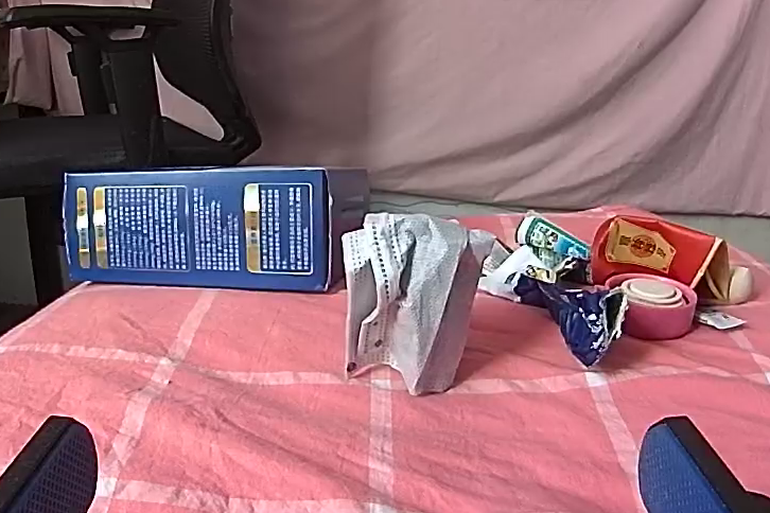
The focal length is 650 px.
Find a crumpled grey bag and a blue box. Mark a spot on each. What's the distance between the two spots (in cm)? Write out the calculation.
Crumpled grey bag: pixel (412, 298), depth: about 28.6 cm
Blue box: pixel (205, 229), depth: about 40.6 cm
Offset across the image: about 12.5 cm
Depth offset = 40.6 - 28.6 = 12.0 cm
Distance = sqrt(offset across the image^2 + depth offset^2) = sqrt(12.5^2 + 12.0^2) = 17.3 cm
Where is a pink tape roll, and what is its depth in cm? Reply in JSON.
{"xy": [661, 306], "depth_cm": 34.3}
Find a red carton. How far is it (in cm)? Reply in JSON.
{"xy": [650, 250], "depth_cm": 38.6}
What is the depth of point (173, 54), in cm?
116.2
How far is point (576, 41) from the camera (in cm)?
120.9
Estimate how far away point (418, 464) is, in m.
0.249
